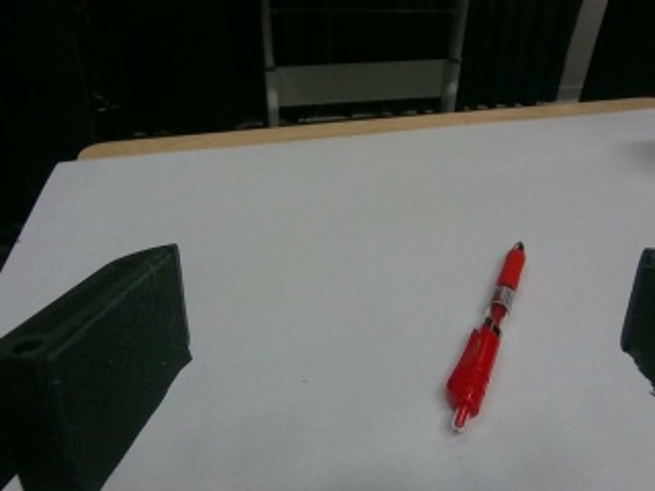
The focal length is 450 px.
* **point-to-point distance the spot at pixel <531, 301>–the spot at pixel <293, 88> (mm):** 1655
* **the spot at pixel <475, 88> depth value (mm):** 2309
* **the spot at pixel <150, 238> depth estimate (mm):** 305
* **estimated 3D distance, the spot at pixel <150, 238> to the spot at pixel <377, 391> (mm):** 190
